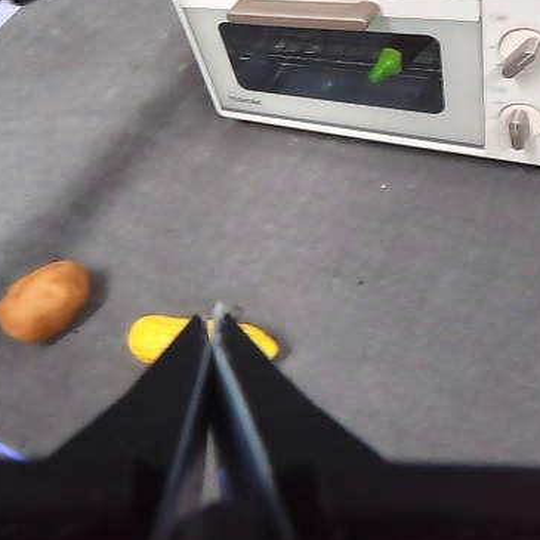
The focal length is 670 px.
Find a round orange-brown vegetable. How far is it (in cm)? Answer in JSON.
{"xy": [40, 306], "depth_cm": 62.8}
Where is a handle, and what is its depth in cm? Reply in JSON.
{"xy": [267, 12], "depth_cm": 58.0}
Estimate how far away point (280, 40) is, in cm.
63.7
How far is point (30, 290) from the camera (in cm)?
63.5
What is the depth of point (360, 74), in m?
0.621
